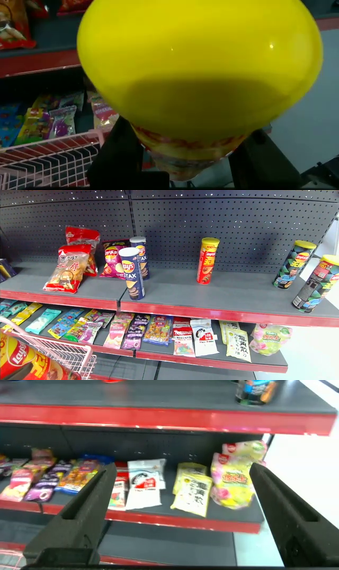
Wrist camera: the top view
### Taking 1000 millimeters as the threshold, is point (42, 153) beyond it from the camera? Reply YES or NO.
NO

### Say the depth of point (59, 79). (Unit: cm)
roughly 79.0 centimeters

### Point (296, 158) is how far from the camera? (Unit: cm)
roughly 124.3 centimeters

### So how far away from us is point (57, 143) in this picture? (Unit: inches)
roughly 18.6 inches

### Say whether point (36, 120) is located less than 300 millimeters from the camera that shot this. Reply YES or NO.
NO

